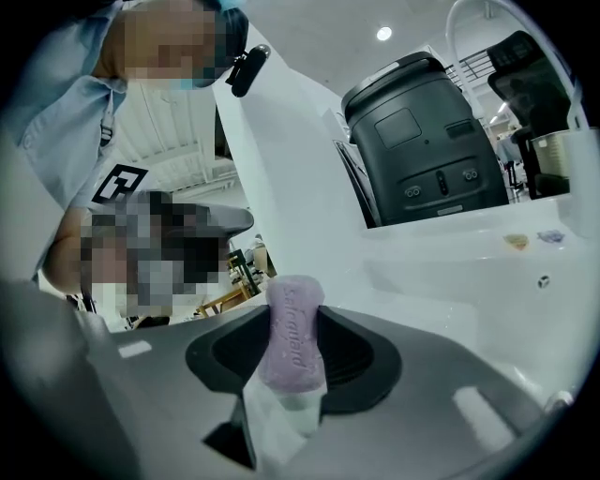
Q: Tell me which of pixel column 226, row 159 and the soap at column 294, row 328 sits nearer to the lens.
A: the soap at column 294, row 328
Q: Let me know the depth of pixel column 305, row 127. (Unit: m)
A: 0.315 metres
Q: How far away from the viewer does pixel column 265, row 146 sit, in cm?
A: 25.8 centimetres
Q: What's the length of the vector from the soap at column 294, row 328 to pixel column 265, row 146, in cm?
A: 30.7 centimetres
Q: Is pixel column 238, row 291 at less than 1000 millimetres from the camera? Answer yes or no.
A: yes
